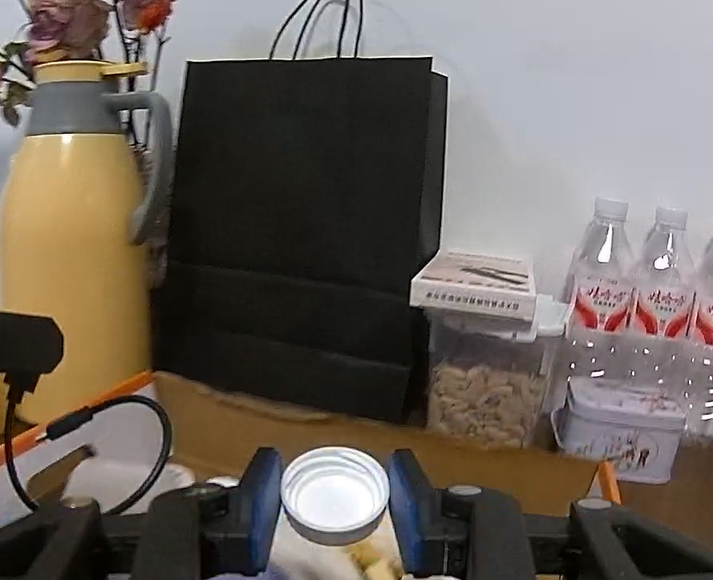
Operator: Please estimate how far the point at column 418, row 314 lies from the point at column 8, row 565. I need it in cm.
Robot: 45.7 cm
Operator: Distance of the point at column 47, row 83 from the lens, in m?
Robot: 0.437 m
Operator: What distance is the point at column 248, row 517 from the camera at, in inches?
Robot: 3.8 in
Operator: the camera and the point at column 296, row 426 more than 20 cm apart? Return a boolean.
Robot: True
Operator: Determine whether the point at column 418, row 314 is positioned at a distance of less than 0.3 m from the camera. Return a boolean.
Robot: False
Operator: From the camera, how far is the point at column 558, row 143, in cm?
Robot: 56.0 cm
